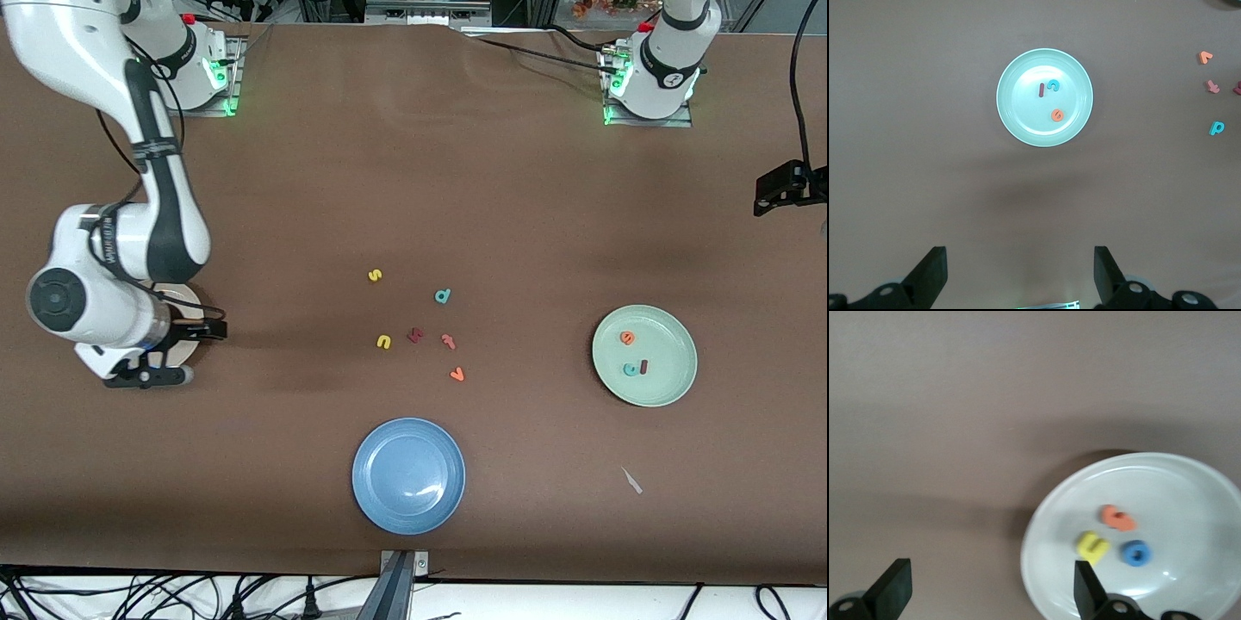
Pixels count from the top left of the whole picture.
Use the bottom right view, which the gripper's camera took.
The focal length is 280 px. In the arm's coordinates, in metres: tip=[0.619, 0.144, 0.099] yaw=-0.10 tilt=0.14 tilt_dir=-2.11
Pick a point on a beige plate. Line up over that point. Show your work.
Beige plate: at (1183, 529)
Going straight down, the gripper lands at: (1007, 503)
Gap right in the picture ~ 0.163 m
Gap up in the picture ~ -0.023 m
Picture right, in the arm's axes = (cos(yaw), sin(yaw)) = (cos(-0.10), sin(-0.10)) = (0.995, -0.100)
Picture up, in the arm's axes = (-sin(yaw), cos(yaw)) = (0.100, 0.995)
Move = gap right * picture right + gap up * picture up = 0.163 * (0.995, -0.100) + (-0.023) * (0.100, 0.995) = (0.160, -0.039) m
New position = tip + move = (0.619, 0.144) + (0.160, -0.039) = (0.779, 0.105) m
Distance to move = sqrt(0.160**2 + (-0.039)**2) = 0.165 m
Lined up already (within 0.02 m)? 0.165 >= 0.02, so no
